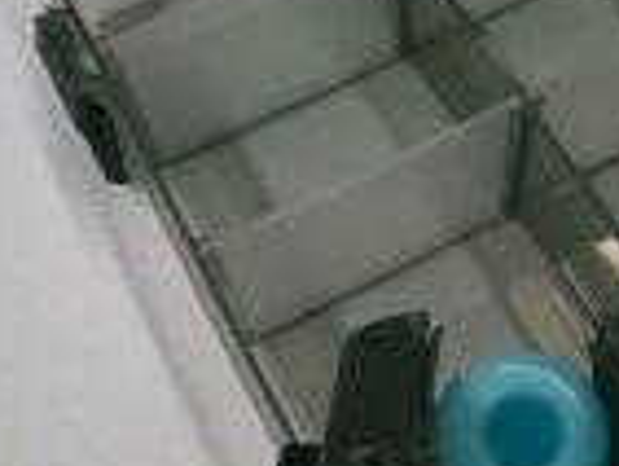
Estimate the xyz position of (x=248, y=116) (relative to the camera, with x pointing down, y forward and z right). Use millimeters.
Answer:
(-26, 219, -13)

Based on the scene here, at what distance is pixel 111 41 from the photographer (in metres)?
0.19

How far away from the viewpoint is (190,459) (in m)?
0.19

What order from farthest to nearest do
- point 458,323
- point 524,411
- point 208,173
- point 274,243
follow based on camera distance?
point 208,173 > point 458,323 > point 274,243 > point 524,411

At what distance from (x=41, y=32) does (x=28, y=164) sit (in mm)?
39

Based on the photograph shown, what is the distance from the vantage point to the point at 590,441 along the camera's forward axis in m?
0.09

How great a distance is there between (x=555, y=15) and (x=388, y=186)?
0.08 m

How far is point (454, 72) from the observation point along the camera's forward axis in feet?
0.65

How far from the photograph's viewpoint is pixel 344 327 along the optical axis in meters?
0.20

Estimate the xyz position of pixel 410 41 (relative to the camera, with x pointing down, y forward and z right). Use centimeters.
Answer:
(-4.3, 21.8, 2.3)

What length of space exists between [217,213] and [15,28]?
2.99 inches

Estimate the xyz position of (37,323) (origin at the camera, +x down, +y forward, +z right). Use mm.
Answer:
(20, 209, -57)

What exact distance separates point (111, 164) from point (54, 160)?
0.02 metres

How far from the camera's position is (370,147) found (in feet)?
0.71

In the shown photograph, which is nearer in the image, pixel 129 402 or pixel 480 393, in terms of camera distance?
pixel 480 393

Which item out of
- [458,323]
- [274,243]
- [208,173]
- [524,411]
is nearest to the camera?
[524,411]

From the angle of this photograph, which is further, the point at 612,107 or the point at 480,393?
the point at 612,107

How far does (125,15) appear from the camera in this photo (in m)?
0.24

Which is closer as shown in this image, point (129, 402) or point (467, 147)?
point (467, 147)

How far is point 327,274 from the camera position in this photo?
189 mm

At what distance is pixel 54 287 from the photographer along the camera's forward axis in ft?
0.70

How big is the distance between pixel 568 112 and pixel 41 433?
0.401 feet

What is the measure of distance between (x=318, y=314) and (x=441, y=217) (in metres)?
0.03
